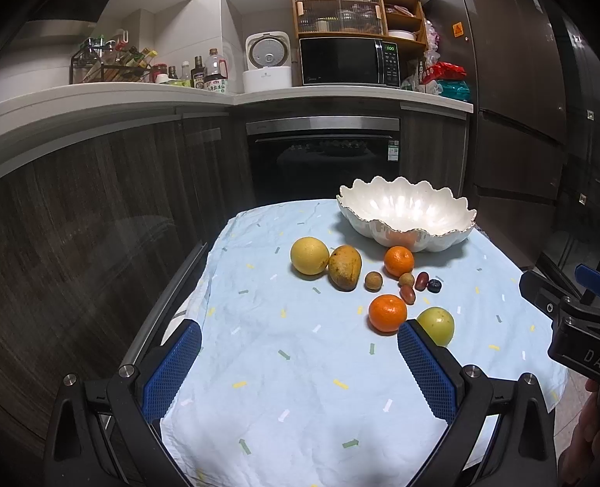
| est. distance the surface at (280, 374) to the surface at (225, 184) | 26.3 in |
| the surface at (171, 389) camera depth | 2.7 in |
| the surface at (280, 374) or the surface at (163, 210) farther away | the surface at (163, 210) |
| camera range to the surface at (407, 377) | 7.5 in |
| the surface at (175, 325) vs the surface at (279, 151) farther | the surface at (279, 151) |
| the surface at (225, 184) distance from lens | 29.5 in |
